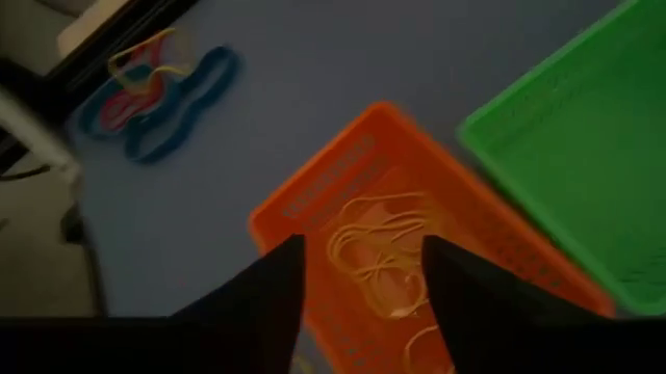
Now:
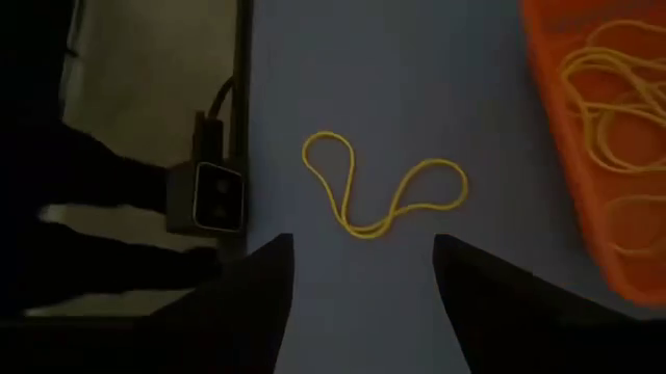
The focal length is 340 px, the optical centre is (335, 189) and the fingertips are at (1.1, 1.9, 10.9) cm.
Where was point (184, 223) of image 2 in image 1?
out of view
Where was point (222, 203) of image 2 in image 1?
out of view
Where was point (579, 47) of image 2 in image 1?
[332, 231]
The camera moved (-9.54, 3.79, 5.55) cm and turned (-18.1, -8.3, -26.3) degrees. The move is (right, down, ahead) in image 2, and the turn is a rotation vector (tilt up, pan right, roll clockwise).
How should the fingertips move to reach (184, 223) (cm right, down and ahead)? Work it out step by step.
In image 1: out of view, so can't triangulate
Depth by eye ≈ 20.1 cm
Right of the camera = (x − centre x) × depth ÷ focal length = (184 − 335) × 20.1 ÷ 340 = -8.9 cm
Down from the camera = (y − centre y) × depth ÷ focal length = (223 − 189) × 20.1 ÷ 340 = 2.0 cm
From the fingertips = (right, down, depth) − fingertips = (-8.9, 2.0, 20.1) − (1.1, 1.9, 10.9) = (-10.0, 0.1, 9.2) cm
Between the fingers? no
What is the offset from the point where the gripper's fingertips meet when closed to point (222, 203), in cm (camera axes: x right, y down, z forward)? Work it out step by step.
In image 1: out of view, so can't triangulate
Depth by eye ≈ 22.4 cm
Right of the camera = (x − centre x) × depth ÷ focal length = (222 − 335) × 22.4 ÷ 340 = -7.4 cm
Down from the camera = (y − centre y) × depth ÷ focal length = (203 − 189) × 22.4 ÷ 340 = 0.9 cm
From the fingertips = (right, down, depth) − fingertips = (-7.4, 0.9, 22.4) − (1.1, 1.9, 10.9) = (-8.5, -1.0, 11.5) cm
Between the fingers? no
